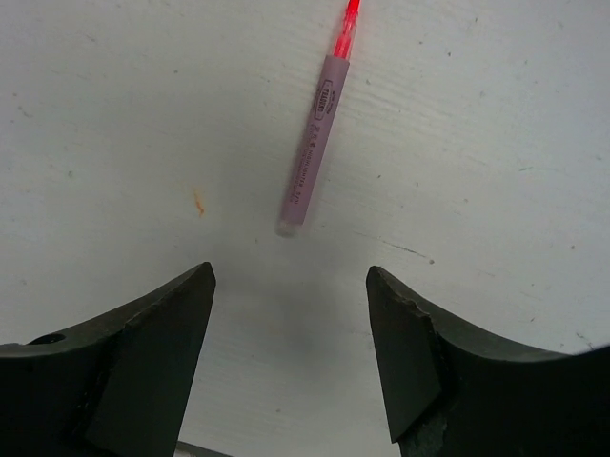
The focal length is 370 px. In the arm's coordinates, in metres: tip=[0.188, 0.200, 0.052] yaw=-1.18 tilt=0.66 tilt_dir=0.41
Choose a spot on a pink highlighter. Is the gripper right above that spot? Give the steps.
Pink highlighter: at (335, 67)
Going straight down, the gripper lands at: (294, 248)
Error right in the picture ≈ 0.019 m
Error up in the picture ≈ 0.084 m
Picture right, in the arm's axes = (cos(yaw), sin(yaw)) = (cos(-1.18), sin(-1.18)) = (0.381, -0.925)
Picture up, in the arm's axes = (-sin(yaw), cos(yaw)) = (0.925, 0.381)
Move = error right · picture right + error up · picture up = 0.019 · (0.381, -0.925) + 0.084 · (0.925, 0.381) = (0.085, 0.014) m
Target = tip + move = (0.188, 0.200) + (0.085, 0.014) = (0.273, 0.214) m
Length of the move = √(0.085² + 0.014²) = 0.086 m
Lined up (within 0.02 m)? 0.086 ≥ 0.02, so no
